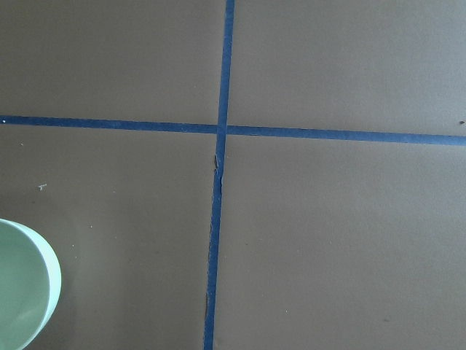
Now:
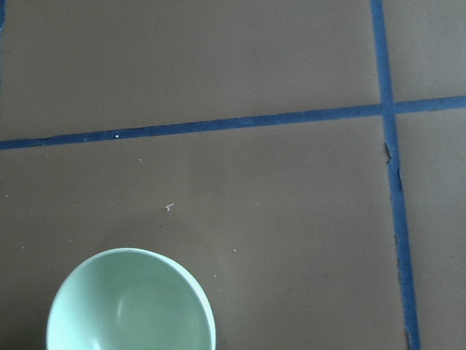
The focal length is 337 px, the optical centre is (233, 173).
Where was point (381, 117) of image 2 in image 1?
[215, 135]
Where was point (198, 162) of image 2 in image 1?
[70, 152]
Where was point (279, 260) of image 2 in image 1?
[125, 237]
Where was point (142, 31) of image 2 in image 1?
[36, 33]
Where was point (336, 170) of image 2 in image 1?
[176, 172]
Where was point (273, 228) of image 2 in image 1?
[123, 212]
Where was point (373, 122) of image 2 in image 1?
[209, 138]
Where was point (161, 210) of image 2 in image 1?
[35, 188]
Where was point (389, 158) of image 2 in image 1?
[216, 167]
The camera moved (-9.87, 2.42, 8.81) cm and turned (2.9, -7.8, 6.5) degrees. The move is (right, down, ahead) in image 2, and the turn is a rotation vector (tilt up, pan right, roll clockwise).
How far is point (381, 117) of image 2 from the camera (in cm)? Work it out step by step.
Same point in image 1: (215, 135)
Lens distortion: small
With the camera's turn undone = (215, 135) rotated by (-2.9, 7.8, -6.5) degrees = (258, 152)
Disparity in x = 258 − 381 = -123 px
Pixels from centre = 258 − 233 = 25 px
Depth = (focal length × move right − pixels from centre × move ahead) / disparity = (337 × (-9.87) − 25 × 8.81) / (-123) = (-3326.19 − 220.25) / (-123) = -3546.44 / (-123) = 28.8 cm
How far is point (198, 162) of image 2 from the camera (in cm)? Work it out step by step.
Same point in image 1: (70, 152)
Lens distortion: small
With the camera's turn undone = (70, 152) rotated by (-2.9, 7.8, -6.5) degrees = (123, 185)
Disparity in x = 123 − 198 = -75 px
Pixels from centre = 123 − 233 = -110 px
Depth = (focal length × move right − pixels from centre × move ahead) / disparity = (337 × (-9.87) − (-110) × 8.81) / (-75) = (-3326.19 − (-969.1)) / (-75) = -2357.09 / (-75) = 31.4 cm
